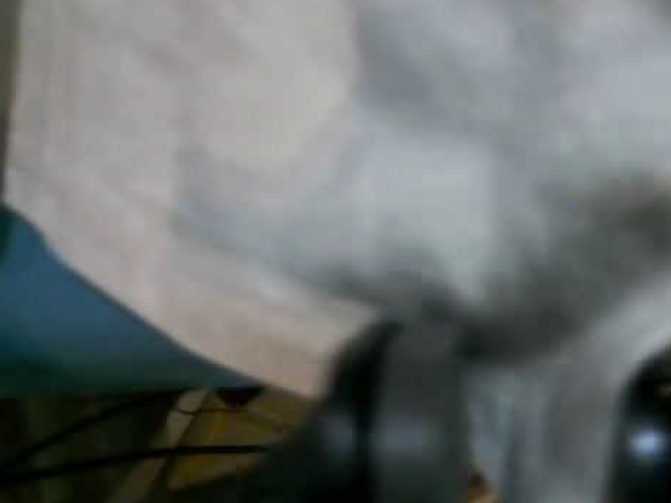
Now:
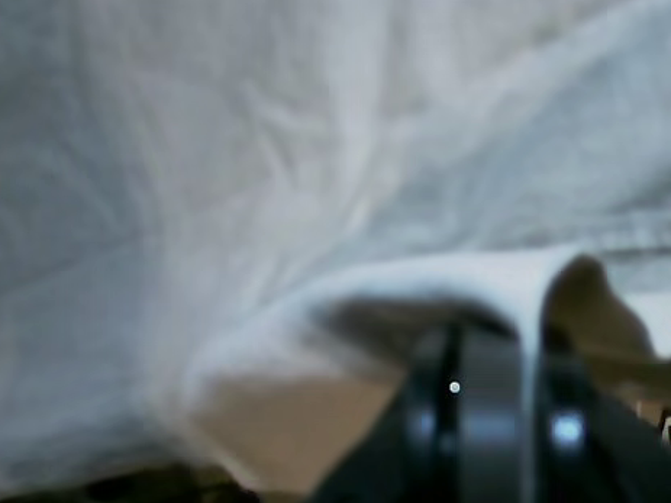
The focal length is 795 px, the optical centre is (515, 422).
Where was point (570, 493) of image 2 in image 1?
on the gripper
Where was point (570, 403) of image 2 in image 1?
on the gripper
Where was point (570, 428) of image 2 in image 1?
on the gripper
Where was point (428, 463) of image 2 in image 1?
on the gripper
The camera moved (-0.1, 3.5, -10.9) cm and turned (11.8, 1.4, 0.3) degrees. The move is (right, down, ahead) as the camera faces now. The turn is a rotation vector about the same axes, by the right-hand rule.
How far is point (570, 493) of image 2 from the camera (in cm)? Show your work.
Match in image 1: it moves with the camera, so can't triangulate
Depth by eye ≈ 9.2 cm
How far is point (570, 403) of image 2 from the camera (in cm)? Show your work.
Match in image 1: it moves with the camera, so can't triangulate
Depth by eye ≈ 9.7 cm
